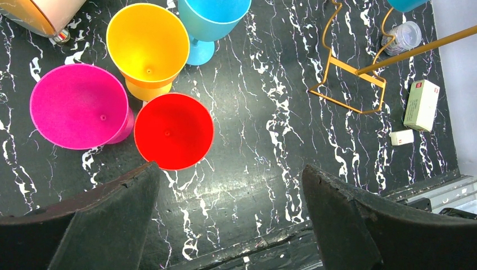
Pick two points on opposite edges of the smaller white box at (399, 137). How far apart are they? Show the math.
True size ≈ 5.8 cm
Edge pixels: (390, 139), (413, 135)
Size in pixels = sqrt((413 - 390)^2 + (139 - 135)^2) = 23 px
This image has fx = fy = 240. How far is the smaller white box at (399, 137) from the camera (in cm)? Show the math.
Distance = focal length * true size / size in pixels = 240 * 5.8 / 23 = 60.5 cm
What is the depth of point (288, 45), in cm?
49.5
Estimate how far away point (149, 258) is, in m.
0.40
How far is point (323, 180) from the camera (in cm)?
11.5
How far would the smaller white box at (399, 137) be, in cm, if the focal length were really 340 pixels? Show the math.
Distance = focal length * true size / size in pixels = 340 * 5.8 / 23 = 85.7 cm
